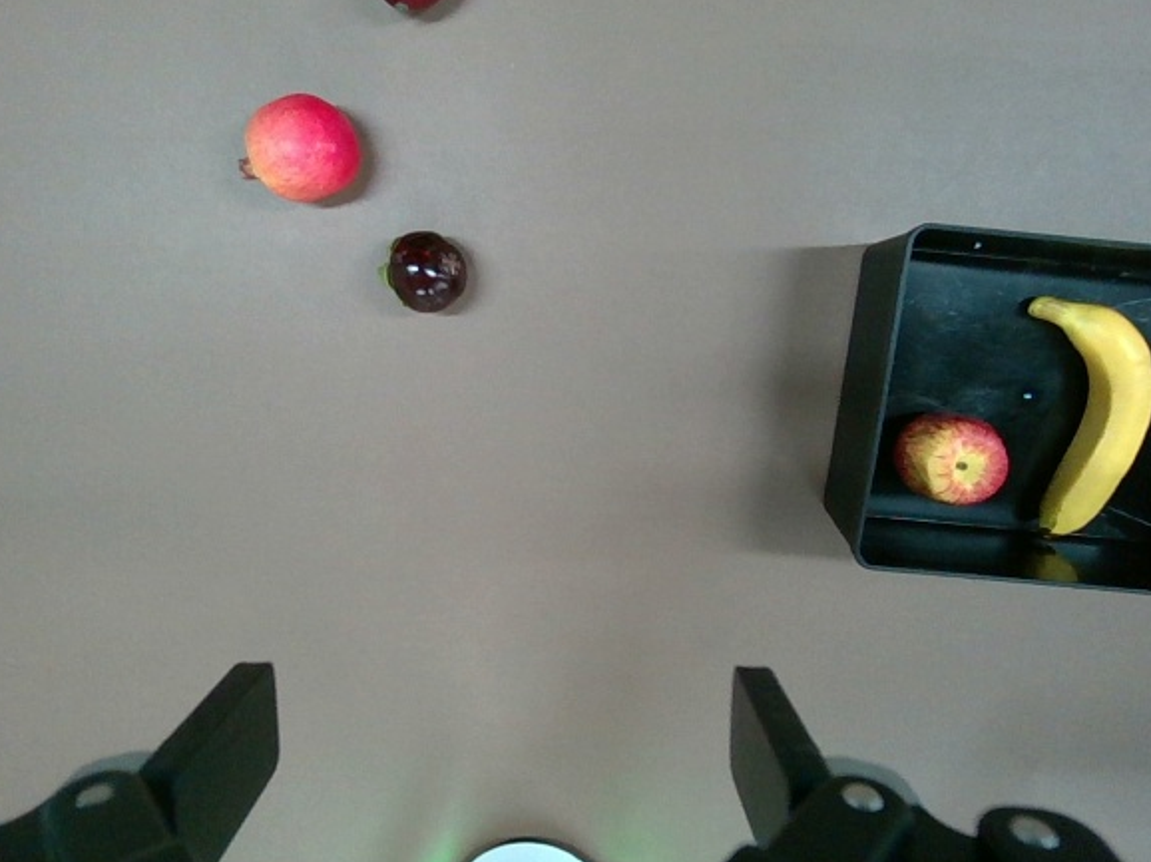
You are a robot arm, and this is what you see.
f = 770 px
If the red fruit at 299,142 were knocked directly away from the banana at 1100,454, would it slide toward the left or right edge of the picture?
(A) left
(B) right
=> A
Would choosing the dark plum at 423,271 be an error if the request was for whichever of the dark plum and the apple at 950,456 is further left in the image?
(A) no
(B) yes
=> A
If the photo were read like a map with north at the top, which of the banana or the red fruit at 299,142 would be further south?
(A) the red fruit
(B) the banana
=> B
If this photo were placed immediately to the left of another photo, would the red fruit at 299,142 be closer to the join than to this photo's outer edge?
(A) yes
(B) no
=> B
